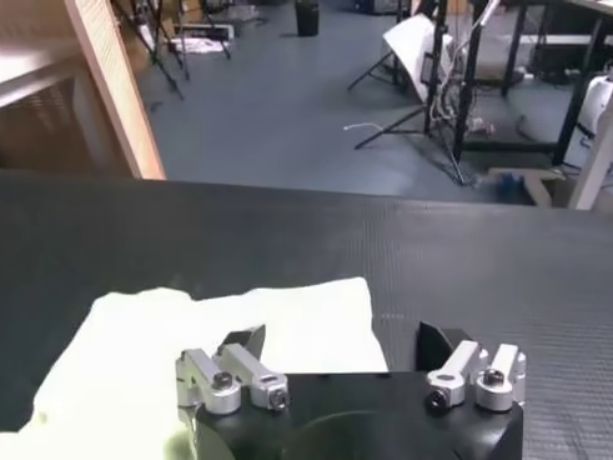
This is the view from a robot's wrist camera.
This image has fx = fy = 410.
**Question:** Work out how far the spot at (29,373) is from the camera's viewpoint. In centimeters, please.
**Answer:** I'd say 21.4 cm.

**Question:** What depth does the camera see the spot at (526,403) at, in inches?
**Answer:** The camera is 7.2 in from the spot at (526,403).

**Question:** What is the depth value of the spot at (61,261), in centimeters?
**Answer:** Estimated at 28.5 cm.

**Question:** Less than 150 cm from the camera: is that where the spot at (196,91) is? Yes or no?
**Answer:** no

